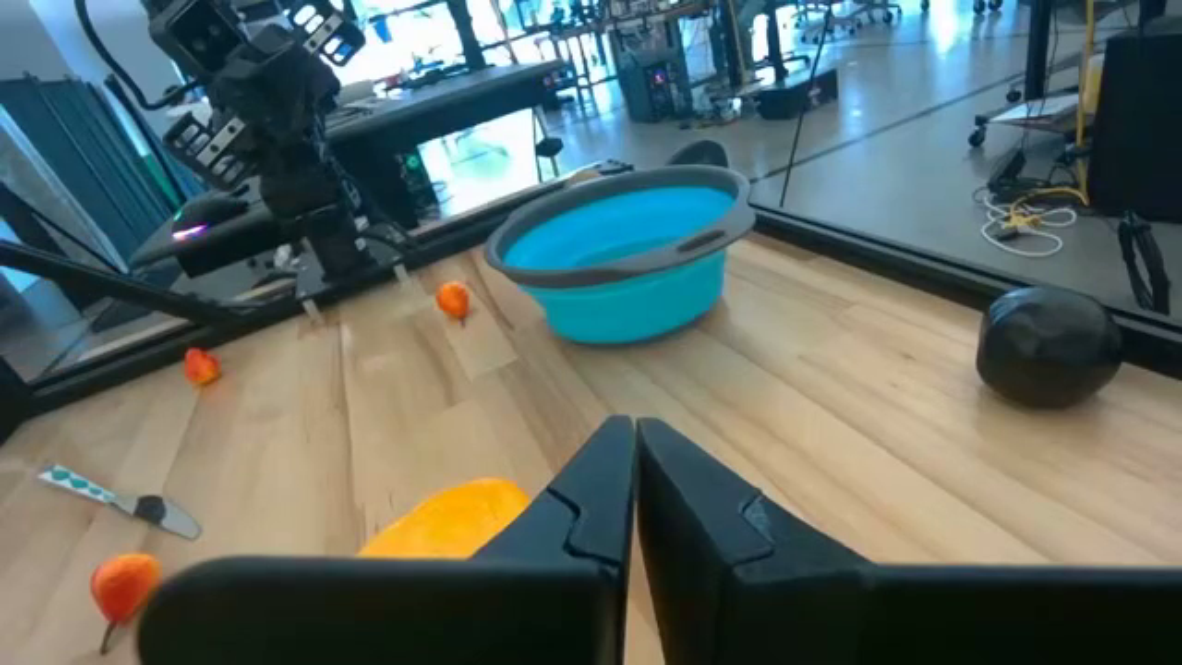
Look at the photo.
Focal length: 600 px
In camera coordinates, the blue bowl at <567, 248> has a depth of 50.1 centimetres.
